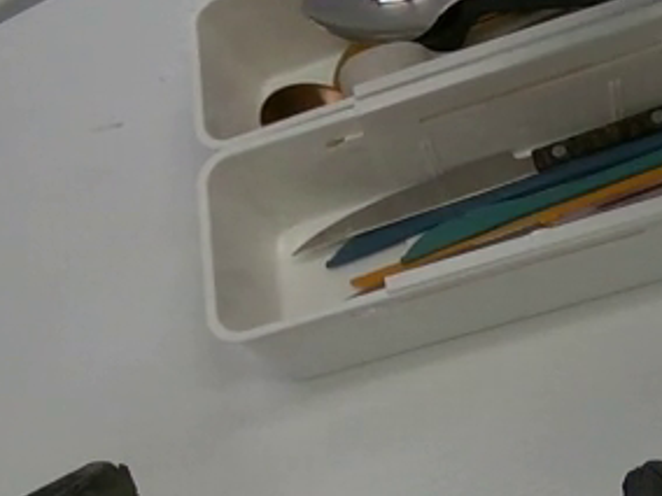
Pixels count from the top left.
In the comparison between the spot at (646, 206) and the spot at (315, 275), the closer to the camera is the spot at (646, 206).
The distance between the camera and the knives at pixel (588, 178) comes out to 41.0 cm.
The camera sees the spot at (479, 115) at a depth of 41.3 cm.
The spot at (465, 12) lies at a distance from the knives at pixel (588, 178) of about 10.0 cm.
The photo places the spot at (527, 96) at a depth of 40.8 cm.
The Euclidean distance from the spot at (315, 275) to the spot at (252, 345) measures 7.8 cm.
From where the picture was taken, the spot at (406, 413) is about 39.4 cm away.
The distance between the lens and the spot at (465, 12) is 44.4 cm.
